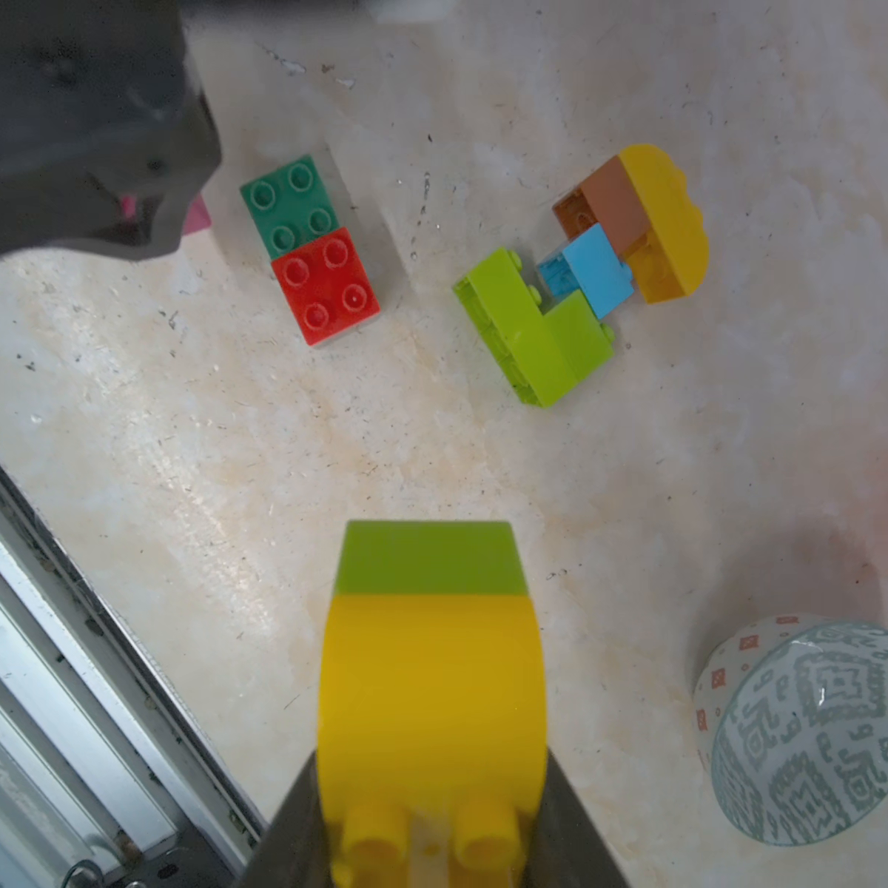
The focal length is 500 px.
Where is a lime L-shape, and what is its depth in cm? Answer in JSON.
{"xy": [531, 331], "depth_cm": 20.9}
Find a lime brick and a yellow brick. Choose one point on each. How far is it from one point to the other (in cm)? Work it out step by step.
Lime brick: pixel (428, 556), depth ≈ 8.9 cm
Yellow brick: pixel (433, 692), depth ≈ 7.2 cm
Offset across the image ≈ 1.6 cm
Depth offset = 8.9 - 7.2 = 1.7 cm
Total distance = sqrt(offset across the image^2 + depth offset^2) = sqrt(1.6^2 + 1.7^2) = 2.3 cm
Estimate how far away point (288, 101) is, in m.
0.208
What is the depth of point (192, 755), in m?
0.266
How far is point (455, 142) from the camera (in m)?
0.219
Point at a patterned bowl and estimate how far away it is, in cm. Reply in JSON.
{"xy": [808, 730], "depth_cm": 27.9}
